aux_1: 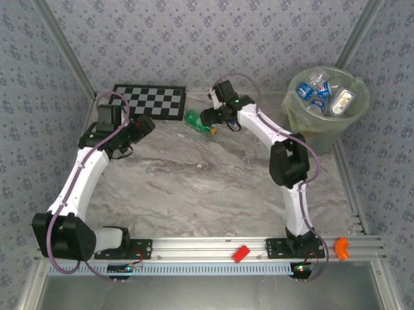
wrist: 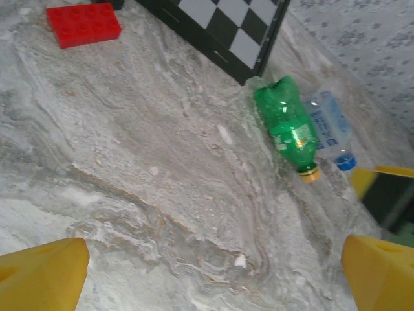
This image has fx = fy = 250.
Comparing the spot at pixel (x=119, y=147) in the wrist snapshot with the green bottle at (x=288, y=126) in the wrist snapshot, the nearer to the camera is the spot at pixel (x=119, y=147) in the wrist snapshot.
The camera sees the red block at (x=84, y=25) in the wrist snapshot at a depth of 25.5 centimeters.
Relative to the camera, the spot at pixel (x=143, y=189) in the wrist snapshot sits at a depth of 29.3 centimeters.
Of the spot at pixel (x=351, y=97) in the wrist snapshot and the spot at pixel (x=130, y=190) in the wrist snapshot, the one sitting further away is the spot at pixel (x=351, y=97) in the wrist snapshot.
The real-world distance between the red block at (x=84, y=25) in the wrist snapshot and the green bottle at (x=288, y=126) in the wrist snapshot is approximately 27.3 centimeters.
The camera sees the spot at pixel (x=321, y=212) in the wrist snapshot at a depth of 45.5 centimeters.
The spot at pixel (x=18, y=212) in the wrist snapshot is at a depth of 23.1 centimeters.
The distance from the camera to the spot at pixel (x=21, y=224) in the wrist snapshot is 23.1 centimeters.
